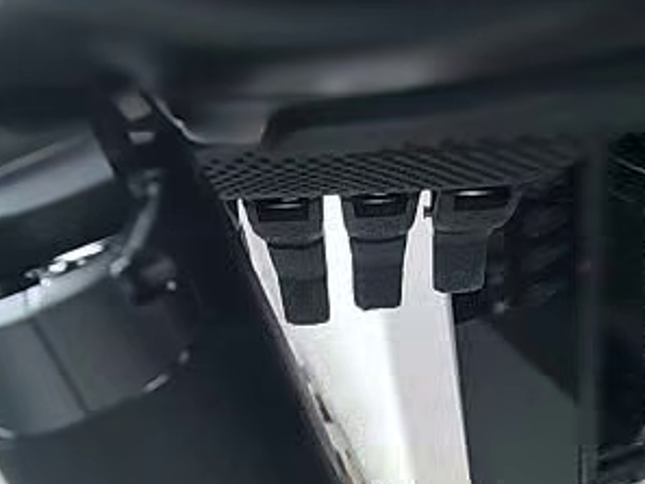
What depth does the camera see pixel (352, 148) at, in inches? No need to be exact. Estimated at 3 in.
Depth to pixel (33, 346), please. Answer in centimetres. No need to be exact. Somewhere near 6 cm.
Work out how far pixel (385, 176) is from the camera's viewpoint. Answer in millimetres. 94 mm from the camera.
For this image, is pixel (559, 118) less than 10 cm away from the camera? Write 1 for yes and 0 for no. 1
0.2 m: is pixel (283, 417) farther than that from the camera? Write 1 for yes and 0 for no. 0
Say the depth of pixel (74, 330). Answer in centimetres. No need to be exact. I'd say 6 cm.
